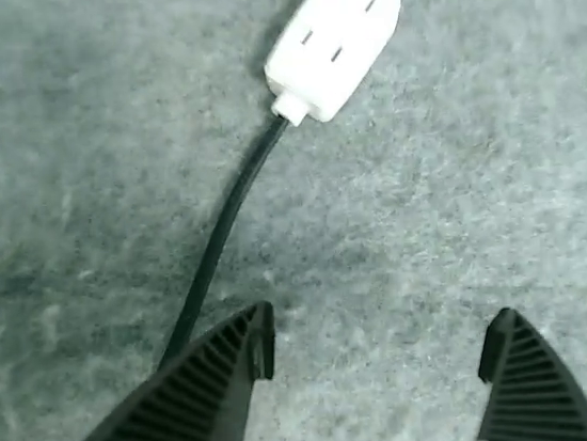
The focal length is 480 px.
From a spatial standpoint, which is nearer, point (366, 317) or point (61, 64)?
point (366, 317)

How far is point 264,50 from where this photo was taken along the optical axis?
7.18 inches

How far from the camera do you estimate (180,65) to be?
0.183 metres

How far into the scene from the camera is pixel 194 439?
0.085 m

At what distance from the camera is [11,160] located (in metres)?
0.180

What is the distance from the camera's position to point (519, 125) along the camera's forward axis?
0.173 m

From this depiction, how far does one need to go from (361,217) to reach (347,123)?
3.6 centimetres

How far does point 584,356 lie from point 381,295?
69mm

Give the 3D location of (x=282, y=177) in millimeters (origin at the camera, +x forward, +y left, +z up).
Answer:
(174, 4, 15)

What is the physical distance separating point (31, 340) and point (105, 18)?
12.0 centimetres

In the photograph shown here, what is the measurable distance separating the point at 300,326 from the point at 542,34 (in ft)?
0.461

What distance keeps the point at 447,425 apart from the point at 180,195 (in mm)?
119

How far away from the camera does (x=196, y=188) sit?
0.175 m

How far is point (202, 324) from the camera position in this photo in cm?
16.5

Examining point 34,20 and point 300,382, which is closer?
point 300,382

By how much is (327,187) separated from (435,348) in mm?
66

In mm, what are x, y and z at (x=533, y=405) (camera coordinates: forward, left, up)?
(85, -43, -33)

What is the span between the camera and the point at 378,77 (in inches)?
7.04

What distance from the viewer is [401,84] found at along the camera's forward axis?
178 millimetres

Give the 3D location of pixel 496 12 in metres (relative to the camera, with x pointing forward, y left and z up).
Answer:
(0.181, -0.077, 0.079)
